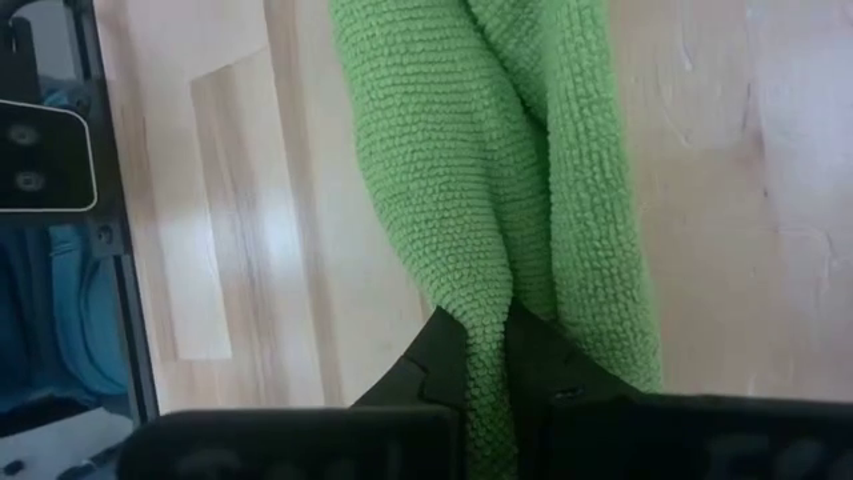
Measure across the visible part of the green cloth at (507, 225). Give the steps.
Real size ≈ 5.2 cm
Edges: (393, 244), (630, 205)
Apparent size = √((630 − 393)² + (244 − 205)²) = 240 px
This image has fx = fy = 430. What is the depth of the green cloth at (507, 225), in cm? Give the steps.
Depth = focal length × real size / apparent size = 430 × 5.2 / 240 = 9.3 cm
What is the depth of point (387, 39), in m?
0.10
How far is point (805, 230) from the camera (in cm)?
9.0
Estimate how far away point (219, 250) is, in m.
0.17
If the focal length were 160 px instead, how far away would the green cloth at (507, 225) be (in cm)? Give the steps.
Depth = focal length × real size / apparent size = 160 × 5.2 / 240 = 3.5 cm
